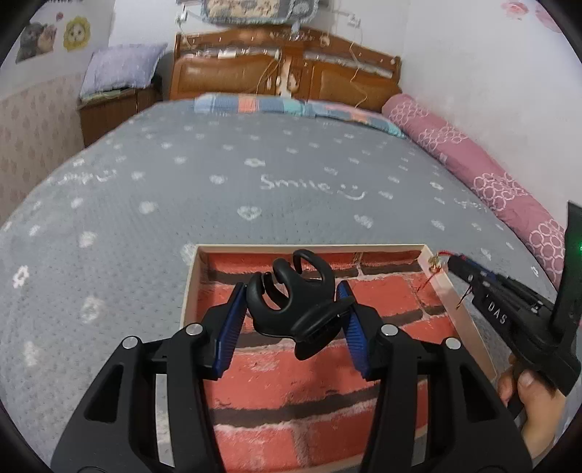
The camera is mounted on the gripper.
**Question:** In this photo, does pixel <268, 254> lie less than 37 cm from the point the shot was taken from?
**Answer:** yep

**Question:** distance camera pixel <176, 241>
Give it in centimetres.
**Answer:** 29.1 cm

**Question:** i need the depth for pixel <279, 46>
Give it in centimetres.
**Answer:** 123.2 cm

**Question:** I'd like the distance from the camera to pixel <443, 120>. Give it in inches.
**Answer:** 40.7 in

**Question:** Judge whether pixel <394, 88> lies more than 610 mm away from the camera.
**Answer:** yep

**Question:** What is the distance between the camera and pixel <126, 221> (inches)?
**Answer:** 11.9 in

